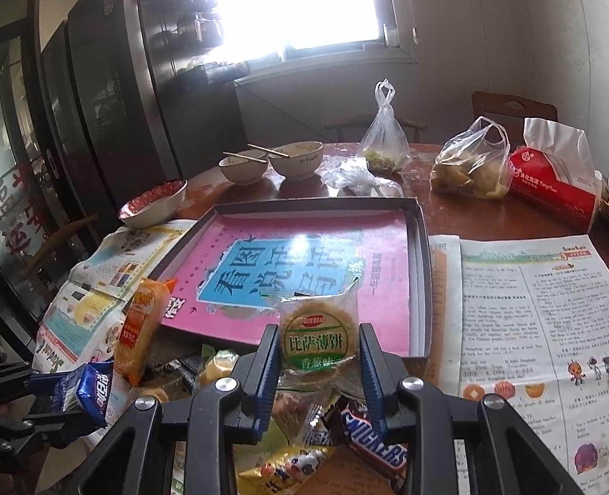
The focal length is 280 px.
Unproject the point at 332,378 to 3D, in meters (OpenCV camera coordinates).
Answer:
(0.010, 0.051, 0.098)

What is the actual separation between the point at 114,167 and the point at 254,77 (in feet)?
2.659

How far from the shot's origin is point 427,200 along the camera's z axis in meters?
0.399

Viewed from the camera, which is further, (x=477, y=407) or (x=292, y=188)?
(x=292, y=188)

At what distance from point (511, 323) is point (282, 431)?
0.217 meters

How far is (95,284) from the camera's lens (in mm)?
373

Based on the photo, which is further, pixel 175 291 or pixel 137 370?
pixel 175 291

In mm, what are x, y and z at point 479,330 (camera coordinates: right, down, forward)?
(154, 72, 199)

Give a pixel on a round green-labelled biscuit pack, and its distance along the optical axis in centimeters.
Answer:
[319, 337], 10.4 centimeters

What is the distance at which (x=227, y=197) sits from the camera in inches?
21.54

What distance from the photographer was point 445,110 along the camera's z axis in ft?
3.429

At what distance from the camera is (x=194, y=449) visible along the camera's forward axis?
4.9 centimetres

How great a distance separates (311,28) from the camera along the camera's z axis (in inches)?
41.85

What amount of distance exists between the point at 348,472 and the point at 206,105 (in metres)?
1.300

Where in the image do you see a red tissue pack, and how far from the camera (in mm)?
(551, 185), 286 mm

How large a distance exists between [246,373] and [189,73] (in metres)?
1.129

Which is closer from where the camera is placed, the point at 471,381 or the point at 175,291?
the point at 471,381

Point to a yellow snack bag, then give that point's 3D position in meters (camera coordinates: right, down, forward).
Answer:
[288, 472], at (-0.012, 0.133, 0.124)

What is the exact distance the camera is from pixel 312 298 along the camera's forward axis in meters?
0.113

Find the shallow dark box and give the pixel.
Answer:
(421, 261)

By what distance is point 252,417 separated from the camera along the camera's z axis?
69mm

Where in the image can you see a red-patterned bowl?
(153,205)
